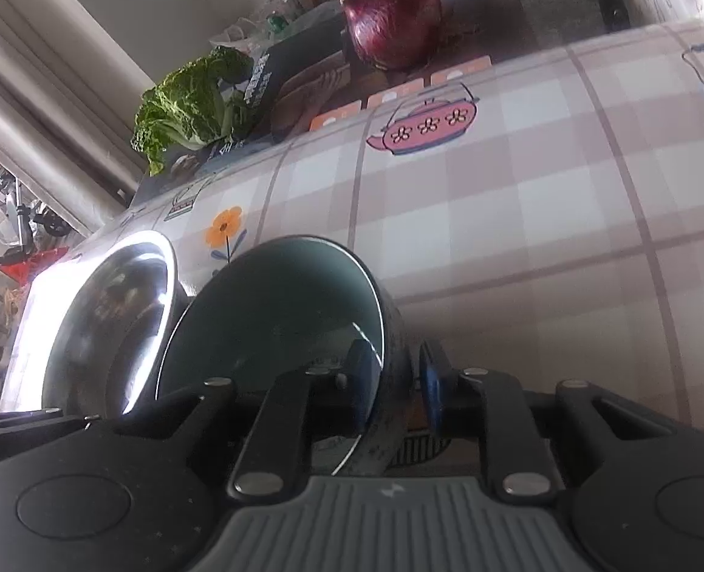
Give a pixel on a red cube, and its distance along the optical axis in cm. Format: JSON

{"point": null, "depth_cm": null}

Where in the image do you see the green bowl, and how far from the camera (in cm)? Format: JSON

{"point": [277, 312], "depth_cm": 19.0}

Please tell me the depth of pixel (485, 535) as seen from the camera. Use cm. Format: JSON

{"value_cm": 4.8}

